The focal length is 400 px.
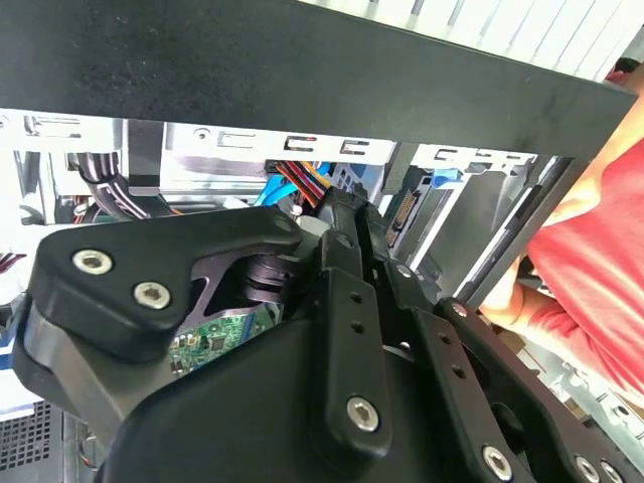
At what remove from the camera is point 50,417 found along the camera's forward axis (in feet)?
0.864

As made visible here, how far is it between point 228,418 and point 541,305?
2.769 feet

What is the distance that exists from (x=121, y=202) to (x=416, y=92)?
0.121 meters

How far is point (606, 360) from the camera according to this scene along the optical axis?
69.7cm

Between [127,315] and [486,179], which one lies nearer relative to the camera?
[127,315]

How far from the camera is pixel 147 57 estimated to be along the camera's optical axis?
9.5 centimetres

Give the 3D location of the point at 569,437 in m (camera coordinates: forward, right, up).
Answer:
(0.086, 0.054, -0.043)

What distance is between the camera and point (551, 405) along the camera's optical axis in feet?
0.311

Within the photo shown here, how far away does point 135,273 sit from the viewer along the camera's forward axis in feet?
0.244

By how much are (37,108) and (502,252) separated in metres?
0.237

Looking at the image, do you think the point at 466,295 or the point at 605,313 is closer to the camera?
the point at 466,295

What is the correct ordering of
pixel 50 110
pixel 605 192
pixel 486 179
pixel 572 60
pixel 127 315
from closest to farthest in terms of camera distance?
pixel 127 315
pixel 50 110
pixel 486 179
pixel 572 60
pixel 605 192

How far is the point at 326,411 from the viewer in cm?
6.3

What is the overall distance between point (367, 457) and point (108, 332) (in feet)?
0.154

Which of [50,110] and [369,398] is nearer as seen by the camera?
[369,398]

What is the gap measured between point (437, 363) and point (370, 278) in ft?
0.157

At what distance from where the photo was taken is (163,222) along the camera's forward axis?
0.090 m

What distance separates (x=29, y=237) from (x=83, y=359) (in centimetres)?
8.0

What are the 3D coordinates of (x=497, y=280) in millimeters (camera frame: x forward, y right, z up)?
(262, 117, -27)

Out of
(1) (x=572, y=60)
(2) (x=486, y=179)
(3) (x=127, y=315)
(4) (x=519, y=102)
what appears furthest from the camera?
(1) (x=572, y=60)

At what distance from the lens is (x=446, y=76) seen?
0.449ft

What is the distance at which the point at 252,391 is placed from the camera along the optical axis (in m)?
0.068

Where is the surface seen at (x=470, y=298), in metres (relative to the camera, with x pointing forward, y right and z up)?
(0.266, 0.100, -0.040)
